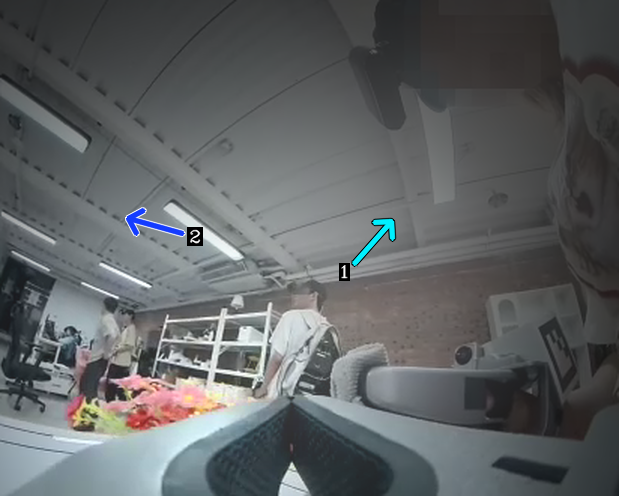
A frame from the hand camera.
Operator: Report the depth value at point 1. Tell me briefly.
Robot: Approximately 2.89 meters.
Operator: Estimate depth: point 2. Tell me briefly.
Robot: Depth: 3.03 meters.
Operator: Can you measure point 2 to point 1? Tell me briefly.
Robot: Best guess: 3.91 meters.
